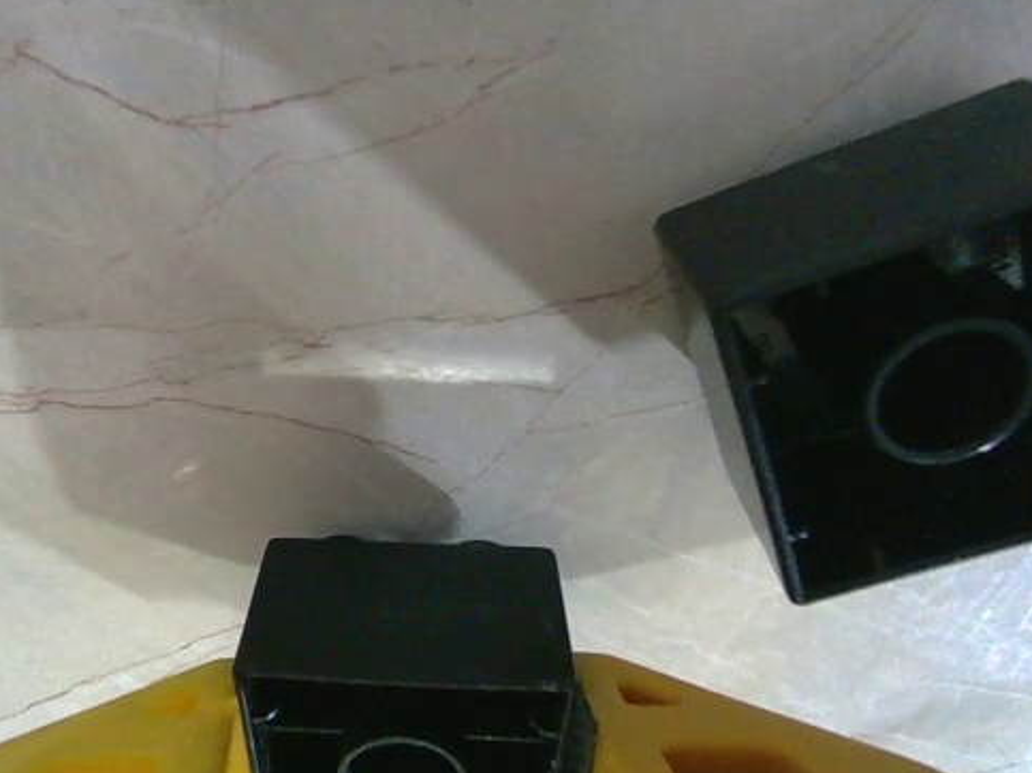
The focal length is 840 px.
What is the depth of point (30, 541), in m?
0.10
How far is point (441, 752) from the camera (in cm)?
8.1
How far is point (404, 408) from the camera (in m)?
0.09
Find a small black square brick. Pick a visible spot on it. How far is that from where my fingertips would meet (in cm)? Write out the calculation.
Where the fingertips would meet: at (409, 703), depth: about 9.3 cm
Small black square brick: at (402, 695), depth: about 7.8 cm
Forward = object depth - fingertip depth = 7.8 - 9.3 = -1.5 cm
Right of the fingertips: about -0.1 cm
Down from the fingertips: about -0.6 cm
Distance = sqrt(forward^2 + right^2 + down^2) = sqrt((-1.5)^2 + (-0.1)^2 + (-0.6)^2) = 1.6 cm
